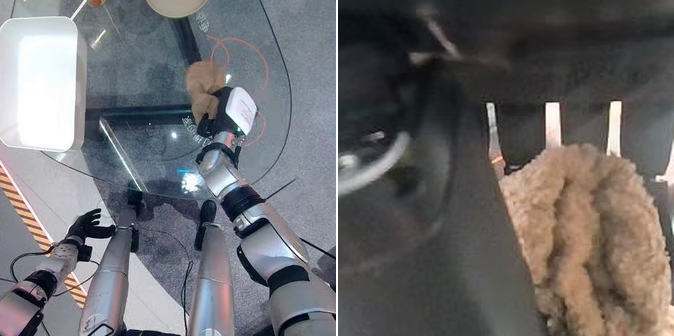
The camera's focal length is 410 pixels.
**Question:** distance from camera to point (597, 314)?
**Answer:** Somewhere near 84 mm.

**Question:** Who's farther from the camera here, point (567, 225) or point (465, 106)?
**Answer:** point (567, 225)

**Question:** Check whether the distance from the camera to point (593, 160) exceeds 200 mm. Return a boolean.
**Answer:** False

